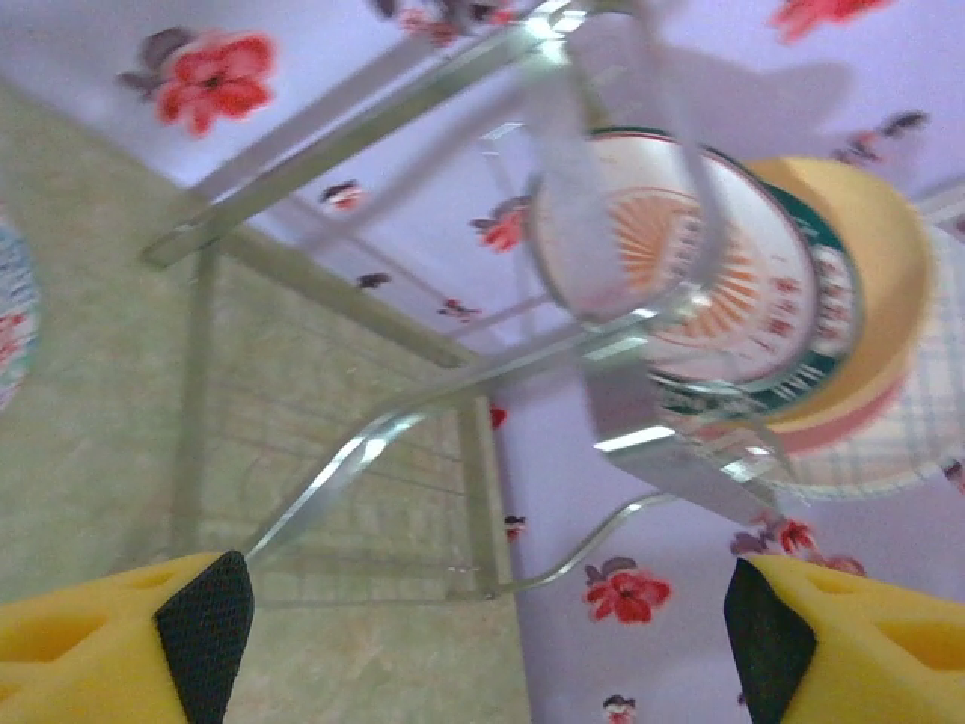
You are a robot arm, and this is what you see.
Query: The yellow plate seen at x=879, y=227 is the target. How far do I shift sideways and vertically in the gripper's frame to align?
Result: right 24.7 cm, then down 3.5 cm
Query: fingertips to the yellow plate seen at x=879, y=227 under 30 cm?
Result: no
